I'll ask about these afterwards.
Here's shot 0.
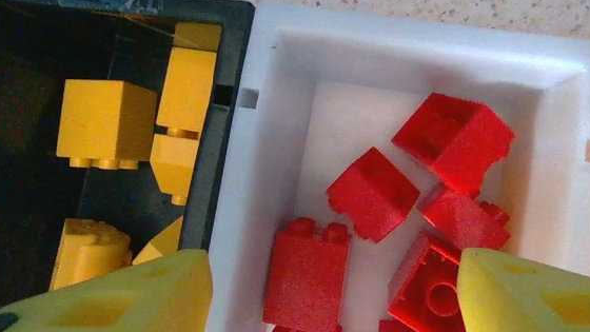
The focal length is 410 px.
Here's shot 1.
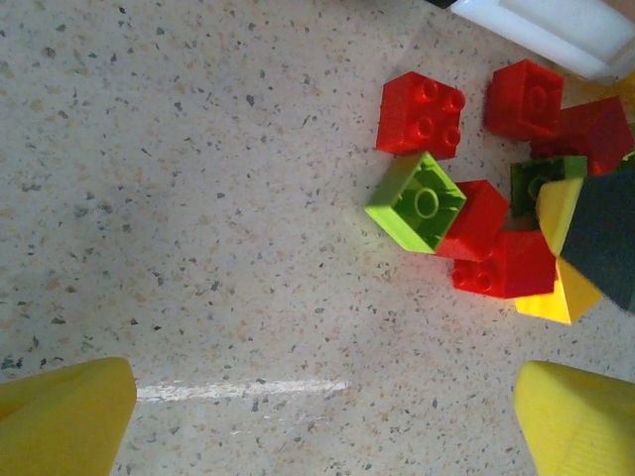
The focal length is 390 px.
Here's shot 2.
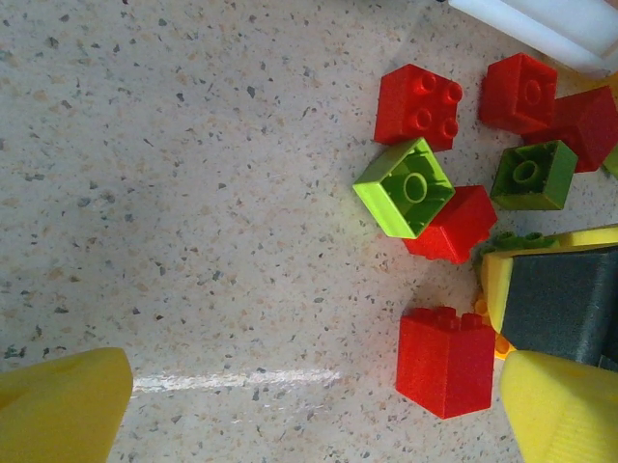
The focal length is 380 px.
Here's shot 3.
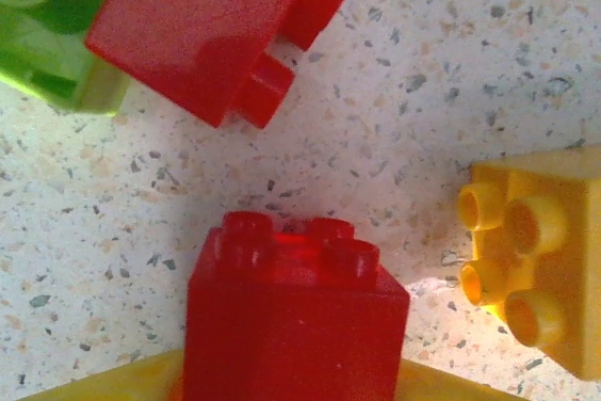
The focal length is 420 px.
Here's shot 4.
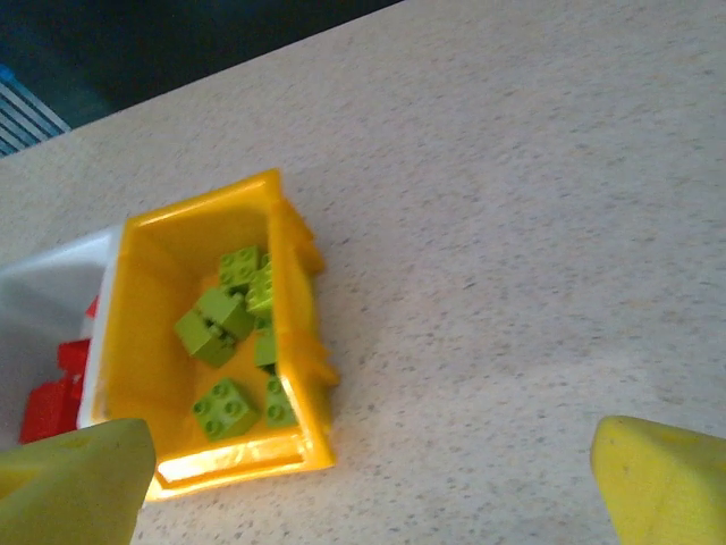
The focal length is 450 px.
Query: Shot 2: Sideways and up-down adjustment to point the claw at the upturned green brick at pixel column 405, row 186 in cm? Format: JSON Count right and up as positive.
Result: {"right_cm": 3.8, "up_cm": 1.7}
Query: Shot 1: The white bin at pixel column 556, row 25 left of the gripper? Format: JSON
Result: {"estimate": false}
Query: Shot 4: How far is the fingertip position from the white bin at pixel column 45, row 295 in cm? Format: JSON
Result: {"estimate_cm": 36.9}
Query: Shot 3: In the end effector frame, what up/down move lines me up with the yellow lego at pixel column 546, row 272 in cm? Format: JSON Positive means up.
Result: {"up_cm": 3.5}
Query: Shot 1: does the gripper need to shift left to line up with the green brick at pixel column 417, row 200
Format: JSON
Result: {"estimate": false}
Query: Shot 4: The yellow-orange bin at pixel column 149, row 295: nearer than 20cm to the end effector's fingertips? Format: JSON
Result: {"estimate": false}
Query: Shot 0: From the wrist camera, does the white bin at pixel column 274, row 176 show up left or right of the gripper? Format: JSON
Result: {"estimate": "left"}
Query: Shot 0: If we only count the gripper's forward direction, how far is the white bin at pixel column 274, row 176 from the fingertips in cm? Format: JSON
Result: {"estimate_cm": 7.0}
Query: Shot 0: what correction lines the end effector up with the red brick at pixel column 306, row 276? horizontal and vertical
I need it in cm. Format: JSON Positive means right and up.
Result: {"right_cm": -1.1, "up_cm": -6.6}
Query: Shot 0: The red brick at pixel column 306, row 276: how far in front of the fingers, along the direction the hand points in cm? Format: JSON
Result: {"estimate_cm": 5.9}
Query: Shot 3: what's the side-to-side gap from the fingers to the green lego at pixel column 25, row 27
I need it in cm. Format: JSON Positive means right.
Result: {"right_cm": -3.6}
